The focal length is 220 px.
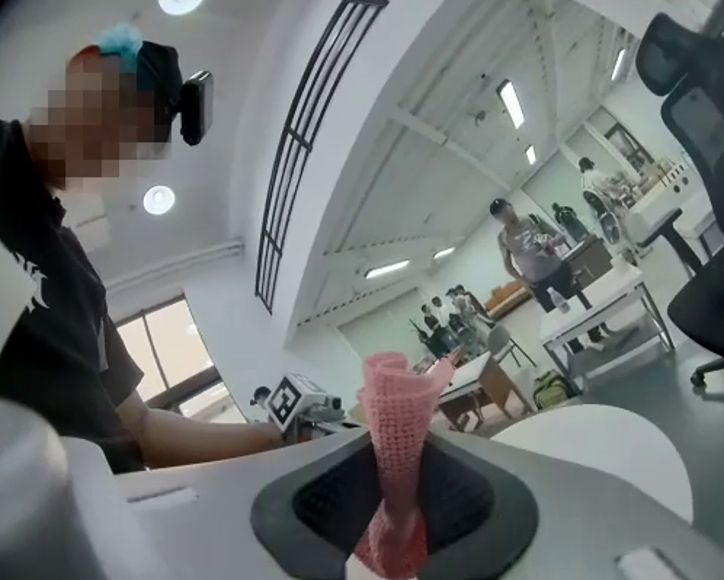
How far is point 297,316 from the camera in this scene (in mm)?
3402

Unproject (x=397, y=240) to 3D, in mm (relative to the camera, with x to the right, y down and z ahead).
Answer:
(646, -928, 4050)

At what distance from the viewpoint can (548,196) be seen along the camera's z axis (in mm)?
4116

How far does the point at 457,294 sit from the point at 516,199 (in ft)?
9.784

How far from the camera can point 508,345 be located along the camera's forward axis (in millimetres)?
2418

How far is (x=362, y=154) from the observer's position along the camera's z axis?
1.780m

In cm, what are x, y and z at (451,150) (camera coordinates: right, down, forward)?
(111.6, -189.1, 256.6)

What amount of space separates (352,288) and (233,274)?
8.305ft

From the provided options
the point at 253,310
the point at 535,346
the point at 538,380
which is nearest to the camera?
the point at 538,380

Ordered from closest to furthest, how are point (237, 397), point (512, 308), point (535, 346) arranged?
point (535, 346)
point (237, 397)
point (512, 308)

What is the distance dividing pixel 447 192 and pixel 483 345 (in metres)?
3.056

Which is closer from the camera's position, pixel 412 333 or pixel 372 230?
pixel 372 230

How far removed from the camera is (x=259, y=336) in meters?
3.902

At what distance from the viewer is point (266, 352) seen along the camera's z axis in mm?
3780

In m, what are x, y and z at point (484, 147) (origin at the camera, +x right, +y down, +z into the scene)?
(1.874, -2.369, 2.947)

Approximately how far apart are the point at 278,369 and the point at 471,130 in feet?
15.689

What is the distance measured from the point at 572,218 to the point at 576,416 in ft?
18.413

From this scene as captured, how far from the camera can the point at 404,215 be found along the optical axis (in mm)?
3492

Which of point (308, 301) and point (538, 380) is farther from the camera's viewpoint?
point (308, 301)

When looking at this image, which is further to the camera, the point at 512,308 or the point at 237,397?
the point at 512,308

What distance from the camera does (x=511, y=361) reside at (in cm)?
279.1

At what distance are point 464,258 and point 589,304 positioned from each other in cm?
534.1

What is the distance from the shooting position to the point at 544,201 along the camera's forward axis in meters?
4.220
